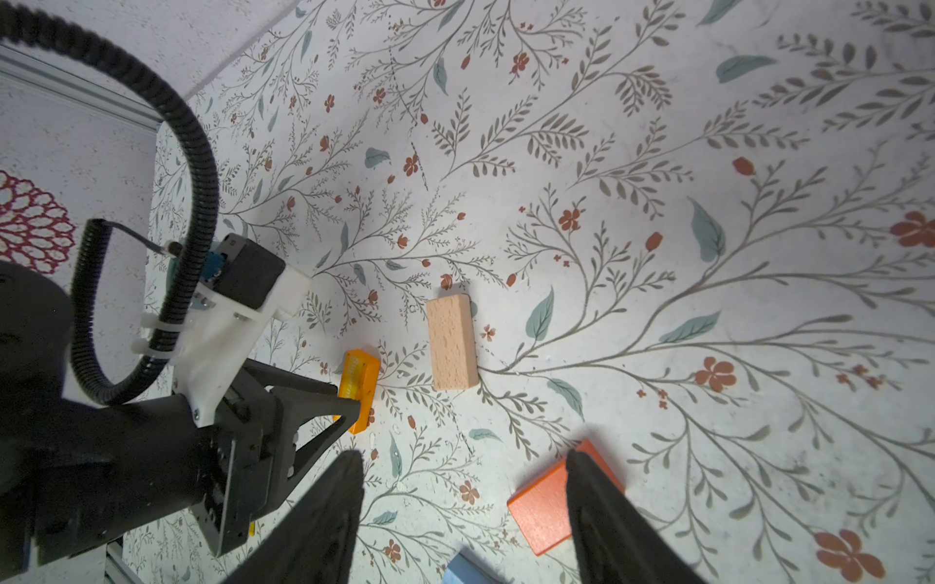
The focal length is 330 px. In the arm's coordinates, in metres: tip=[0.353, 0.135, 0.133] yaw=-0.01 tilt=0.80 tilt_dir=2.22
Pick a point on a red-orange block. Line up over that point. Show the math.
Red-orange block: at (537, 505)
Where the gripper would land: (569, 400)
Offset right in the image: about -0.017 m
Offset up in the image: about -0.054 m
Image right, in the arm's axes = (cos(yaw), sin(yaw)) = (cos(-0.01), sin(-0.01)) = (1.000, -0.010)
Image up, in the arm's axes = (-sin(yaw), cos(yaw)) = (0.010, 1.000)
Move = offset right * image right + offset up * image up = -0.017 * (1.000, -0.010) + (-0.054) * (0.010, 1.000) = (-0.018, -0.054) m
Target = tip + move = (0.353, 0.135) + (-0.018, -0.054) = (0.335, 0.081) m
Distance to move = sqrt((-0.018)^2 + (-0.054)^2) = 0.057 m
Lined up before moving (within 0.02 m)? 0.057 >= 0.02, so no
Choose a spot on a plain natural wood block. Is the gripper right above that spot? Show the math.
Plain natural wood block: at (449, 311)
Where the gripper would land: (569, 400)
Offset right in the image: about -0.075 m
Offset up in the image: about 0.051 m
Image right, in the arm's axes = (cos(yaw), sin(yaw)) = (cos(-0.01), sin(-0.01)) = (1.000, -0.010)
Image up, in the arm's axes = (-sin(yaw), cos(yaw)) = (0.010, 1.000)
Move = offset right * image right + offset up * image up = -0.075 * (1.000, -0.010) + 0.051 * (0.010, 1.000) = (-0.074, 0.052) m
Target = tip + move = (0.353, 0.135) + (-0.074, 0.052) = (0.279, 0.187) m
Distance to move = sqrt((-0.074)^2 + 0.052^2) = 0.090 m
Lined up (within 0.02 m)? 0.090 >= 0.02, so no
